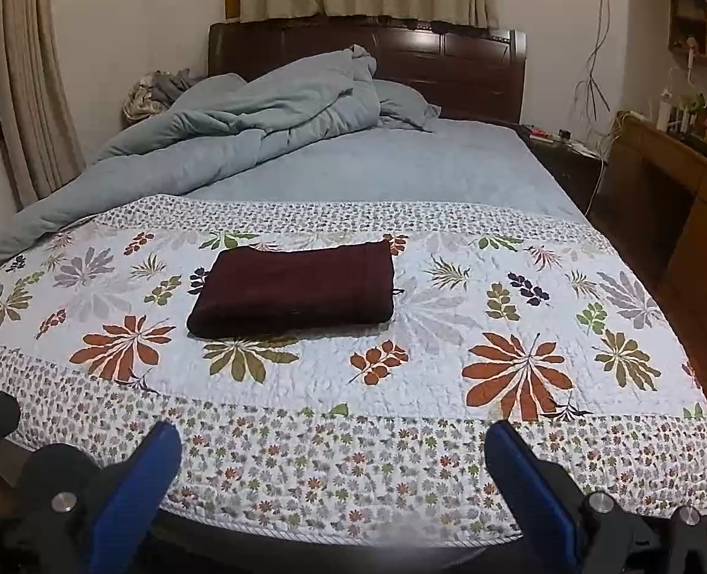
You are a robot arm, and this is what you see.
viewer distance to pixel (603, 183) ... 2010 mm
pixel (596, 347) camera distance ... 505 mm
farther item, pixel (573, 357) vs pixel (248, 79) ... pixel (248, 79)
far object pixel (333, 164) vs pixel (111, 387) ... pixel (333, 164)
